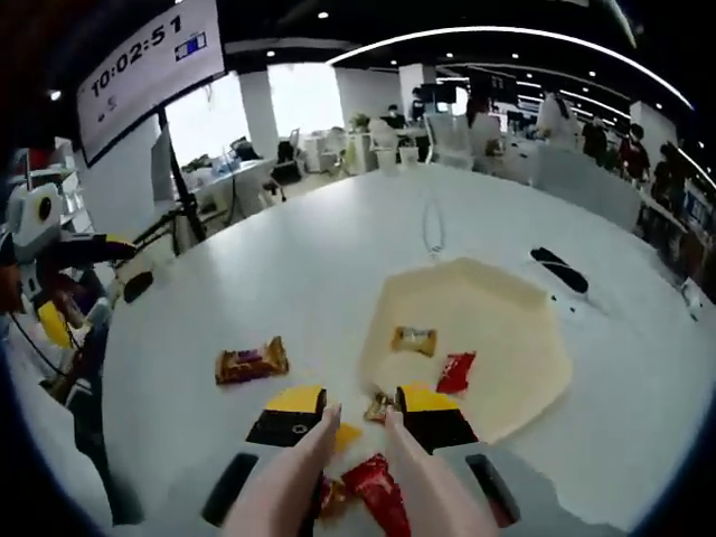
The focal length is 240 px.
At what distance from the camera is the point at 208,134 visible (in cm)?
308.9

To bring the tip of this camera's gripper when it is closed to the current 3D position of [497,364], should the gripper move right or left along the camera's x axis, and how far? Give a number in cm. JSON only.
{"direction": "right", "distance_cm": 11.9}

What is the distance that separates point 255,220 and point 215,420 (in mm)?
512

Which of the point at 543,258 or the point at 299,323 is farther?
the point at 543,258

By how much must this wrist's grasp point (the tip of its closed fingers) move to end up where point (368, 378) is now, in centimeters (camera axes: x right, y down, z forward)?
(-0.6, 3.9, 7.8)

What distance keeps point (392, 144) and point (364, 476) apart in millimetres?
3548

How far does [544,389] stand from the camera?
0.458 feet

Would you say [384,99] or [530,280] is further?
[384,99]

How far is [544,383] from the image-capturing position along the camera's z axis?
147 millimetres

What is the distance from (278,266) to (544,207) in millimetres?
677

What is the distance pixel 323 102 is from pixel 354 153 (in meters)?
2.154

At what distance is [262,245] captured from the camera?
0.444 metres

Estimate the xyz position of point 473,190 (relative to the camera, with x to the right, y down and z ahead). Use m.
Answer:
(0.319, -0.248, 0.594)

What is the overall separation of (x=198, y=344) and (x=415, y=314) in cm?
27.9

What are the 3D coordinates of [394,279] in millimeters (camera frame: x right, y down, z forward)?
(36, 2, 265)

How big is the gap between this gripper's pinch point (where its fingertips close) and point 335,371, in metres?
0.101

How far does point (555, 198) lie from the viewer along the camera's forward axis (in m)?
0.553

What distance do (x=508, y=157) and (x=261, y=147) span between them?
435.6cm

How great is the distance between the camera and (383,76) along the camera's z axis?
15.398 feet

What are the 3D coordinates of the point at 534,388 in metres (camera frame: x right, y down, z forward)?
(0.150, 0.097, 0.149)

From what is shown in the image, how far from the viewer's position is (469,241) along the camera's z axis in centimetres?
37.6

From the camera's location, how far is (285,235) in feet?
1.528

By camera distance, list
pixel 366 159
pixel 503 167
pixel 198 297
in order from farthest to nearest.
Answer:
pixel 366 159, pixel 503 167, pixel 198 297

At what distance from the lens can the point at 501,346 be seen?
20.6cm

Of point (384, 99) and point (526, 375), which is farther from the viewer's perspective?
point (384, 99)

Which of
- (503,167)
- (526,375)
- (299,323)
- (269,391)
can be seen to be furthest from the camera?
(503,167)

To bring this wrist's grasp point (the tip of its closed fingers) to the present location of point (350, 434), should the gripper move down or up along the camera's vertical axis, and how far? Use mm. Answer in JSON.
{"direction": "down", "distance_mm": 70}
